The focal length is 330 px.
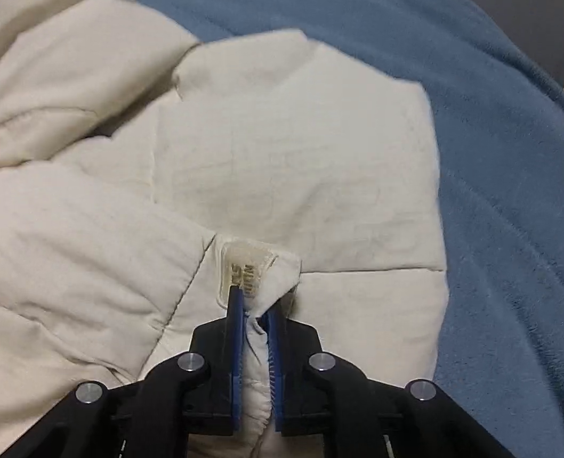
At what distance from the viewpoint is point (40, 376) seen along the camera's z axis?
87mm

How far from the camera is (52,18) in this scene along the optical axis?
0.574 feet

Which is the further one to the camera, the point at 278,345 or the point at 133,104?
the point at 133,104

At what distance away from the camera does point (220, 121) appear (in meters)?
0.15

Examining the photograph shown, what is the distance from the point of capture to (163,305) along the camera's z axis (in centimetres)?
10.6

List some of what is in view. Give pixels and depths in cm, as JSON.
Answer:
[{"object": "small sewn label", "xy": [248, 265], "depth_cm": 10.9}, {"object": "jacket", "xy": [69, 244], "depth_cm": 10.8}, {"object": "blue blanket", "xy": [522, 190], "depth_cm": 16.0}]

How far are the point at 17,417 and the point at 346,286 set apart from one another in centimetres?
13.5

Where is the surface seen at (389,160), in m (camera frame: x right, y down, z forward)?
(0.048, -0.030, 0.141)

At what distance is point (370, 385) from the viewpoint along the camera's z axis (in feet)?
0.23

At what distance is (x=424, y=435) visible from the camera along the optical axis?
5.5 centimetres

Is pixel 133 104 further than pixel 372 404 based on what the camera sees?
Yes

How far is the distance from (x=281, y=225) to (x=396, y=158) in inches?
2.51

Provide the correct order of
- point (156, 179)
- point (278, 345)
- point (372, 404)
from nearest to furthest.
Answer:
point (372, 404), point (278, 345), point (156, 179)

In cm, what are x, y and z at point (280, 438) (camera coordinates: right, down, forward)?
(0.1, 6.2, 8.3)

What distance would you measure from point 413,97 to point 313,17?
0.16 m

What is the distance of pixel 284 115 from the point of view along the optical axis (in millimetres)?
156

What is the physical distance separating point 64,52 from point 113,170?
4.61 inches

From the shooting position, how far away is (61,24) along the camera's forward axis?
173 mm
